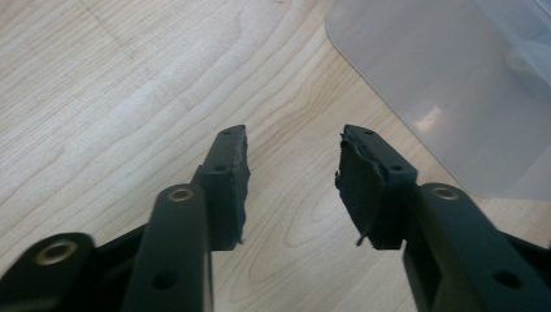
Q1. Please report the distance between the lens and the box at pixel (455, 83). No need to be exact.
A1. 20 cm

